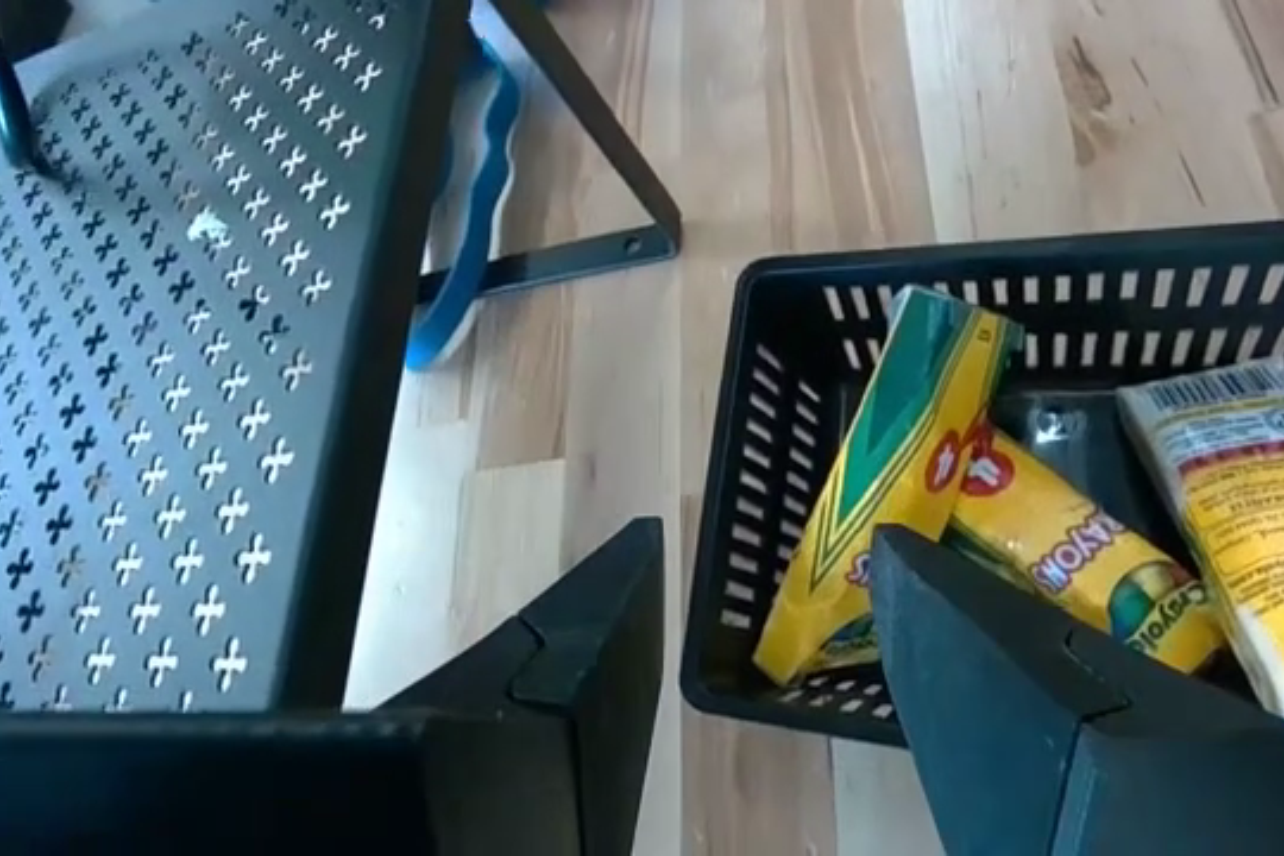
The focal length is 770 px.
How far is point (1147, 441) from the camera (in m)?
0.179
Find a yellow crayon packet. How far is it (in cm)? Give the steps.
Pixel: (921, 424)
Endpoints: (819, 669), (967, 305)
Size in pixels = √((967 − 819)² + (669 − 305)²) = 393 px
True size ≈ 9.0 cm
Distance from the camera = focal length × true size ÷ size in pixels = 770 × 9.0 ÷ 393 = 17.6 cm
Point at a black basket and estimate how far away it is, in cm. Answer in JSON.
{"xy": [1144, 305], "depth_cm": 17.7}
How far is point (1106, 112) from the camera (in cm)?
23.4
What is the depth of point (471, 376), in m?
0.300
